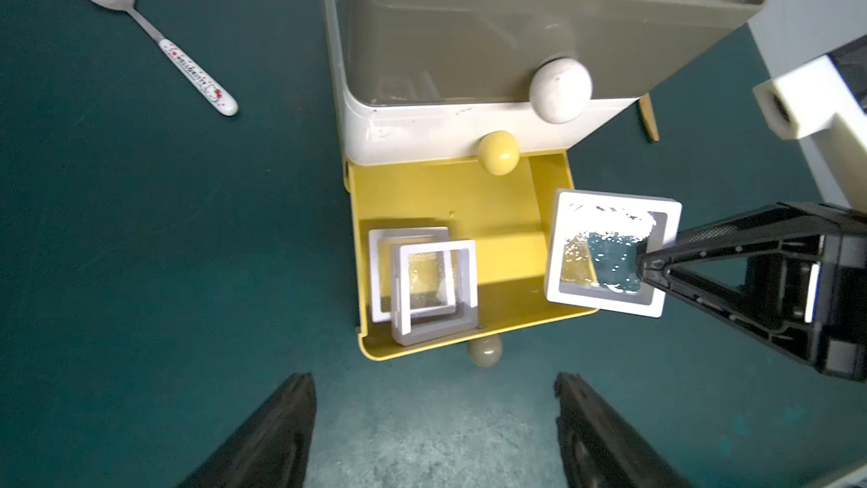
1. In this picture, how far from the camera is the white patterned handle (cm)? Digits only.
27.7
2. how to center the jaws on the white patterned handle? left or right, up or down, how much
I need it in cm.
18.8 left and 4.6 up
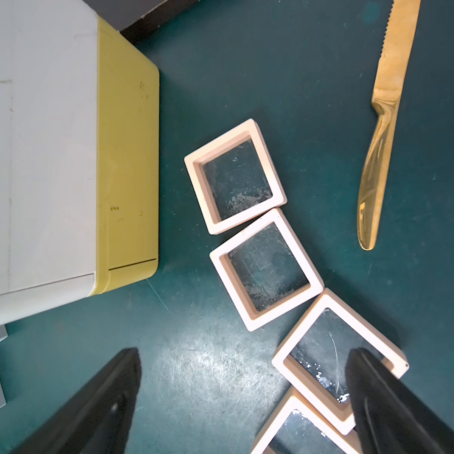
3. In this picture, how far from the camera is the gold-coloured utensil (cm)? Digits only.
19.5
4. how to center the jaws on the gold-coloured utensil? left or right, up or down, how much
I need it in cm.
10.4 right and 5.1 up
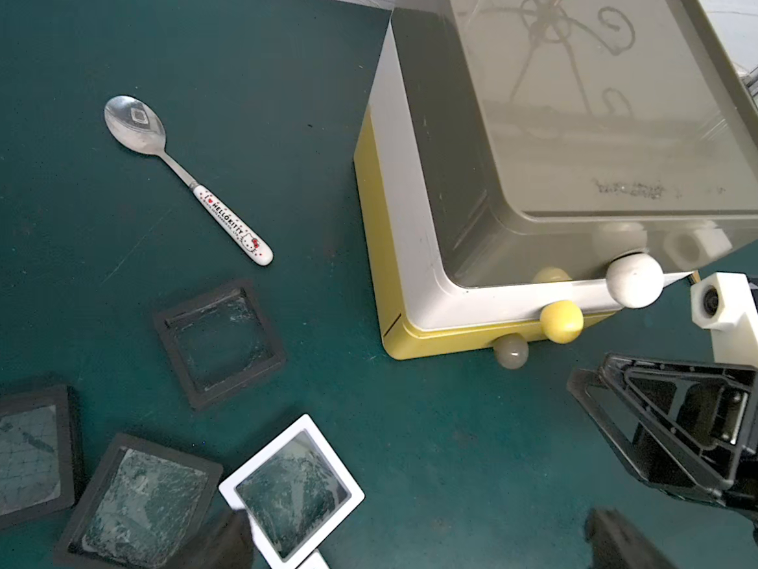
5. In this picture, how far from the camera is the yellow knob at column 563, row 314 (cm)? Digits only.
28.8
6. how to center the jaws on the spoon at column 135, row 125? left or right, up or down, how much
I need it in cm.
22.7 left and 4.2 up
